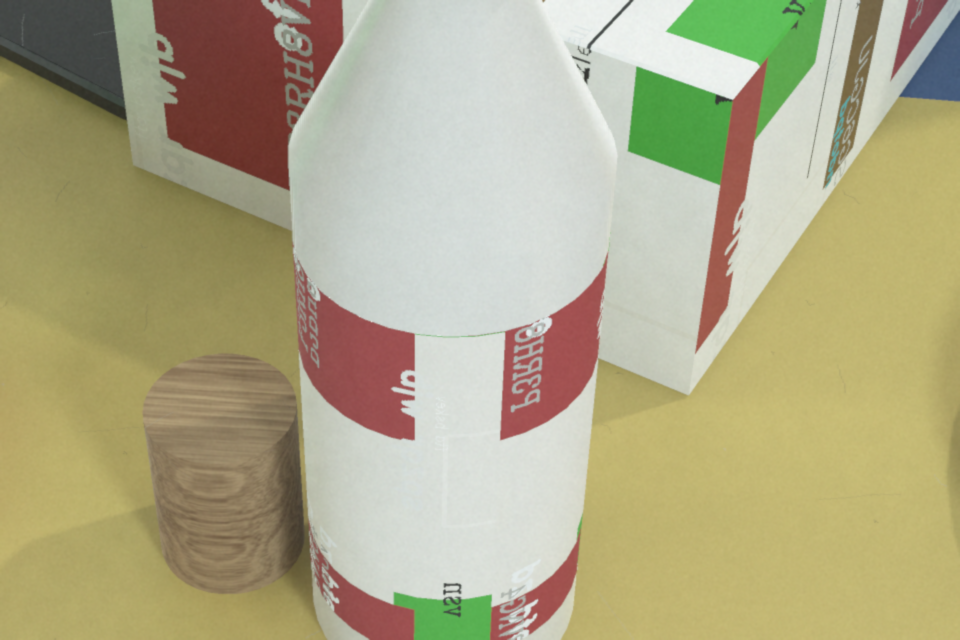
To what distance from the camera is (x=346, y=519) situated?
392 mm

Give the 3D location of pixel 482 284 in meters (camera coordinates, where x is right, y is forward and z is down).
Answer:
(0.000, 0.335, -0.006)

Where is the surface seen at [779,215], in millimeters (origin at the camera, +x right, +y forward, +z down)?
(83, 510, -29)

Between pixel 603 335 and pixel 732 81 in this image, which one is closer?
pixel 732 81

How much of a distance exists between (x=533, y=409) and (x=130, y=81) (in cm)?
22.3

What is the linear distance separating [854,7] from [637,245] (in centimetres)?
9.4

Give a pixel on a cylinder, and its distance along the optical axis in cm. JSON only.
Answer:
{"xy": [226, 472], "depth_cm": 41.2}

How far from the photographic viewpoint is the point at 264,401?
425mm

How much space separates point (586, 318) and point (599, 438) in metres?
0.127

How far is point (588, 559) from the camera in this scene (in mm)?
453

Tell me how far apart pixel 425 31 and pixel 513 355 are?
67 mm

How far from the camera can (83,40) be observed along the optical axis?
593 mm

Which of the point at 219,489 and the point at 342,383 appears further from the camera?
the point at 219,489

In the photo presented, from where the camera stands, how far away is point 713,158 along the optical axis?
1.444 ft

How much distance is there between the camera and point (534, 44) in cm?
32.6

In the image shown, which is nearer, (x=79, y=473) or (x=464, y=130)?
(x=464, y=130)

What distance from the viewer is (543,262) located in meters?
0.337

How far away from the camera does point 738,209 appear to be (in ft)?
1.536
